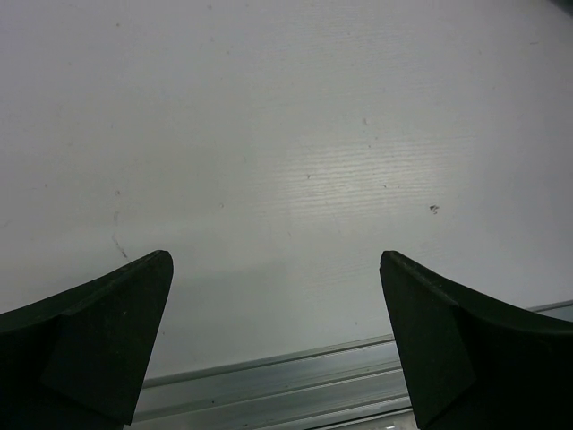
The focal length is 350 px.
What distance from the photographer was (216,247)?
1.043 feet

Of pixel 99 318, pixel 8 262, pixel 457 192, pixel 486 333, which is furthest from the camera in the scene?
pixel 457 192

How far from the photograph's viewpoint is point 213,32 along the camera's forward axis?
31.9cm

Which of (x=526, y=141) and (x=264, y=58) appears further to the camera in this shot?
(x=526, y=141)

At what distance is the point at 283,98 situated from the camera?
1.070 ft

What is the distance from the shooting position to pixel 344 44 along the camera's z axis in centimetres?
33.4

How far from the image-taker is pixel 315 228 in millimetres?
329

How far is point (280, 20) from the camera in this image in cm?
32.7

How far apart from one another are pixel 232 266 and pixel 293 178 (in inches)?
3.87

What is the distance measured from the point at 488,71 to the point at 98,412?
41.6 centimetres

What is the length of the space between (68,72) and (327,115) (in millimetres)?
234

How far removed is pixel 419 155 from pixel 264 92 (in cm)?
16.1

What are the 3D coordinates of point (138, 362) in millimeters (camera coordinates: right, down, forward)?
(-51, 49, 118)

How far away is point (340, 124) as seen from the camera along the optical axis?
33.2cm

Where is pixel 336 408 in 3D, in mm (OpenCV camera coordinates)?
(46, 181, 334)

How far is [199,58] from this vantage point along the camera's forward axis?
1.041 feet

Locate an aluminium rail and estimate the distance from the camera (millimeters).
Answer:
[286,385], 328 millimeters
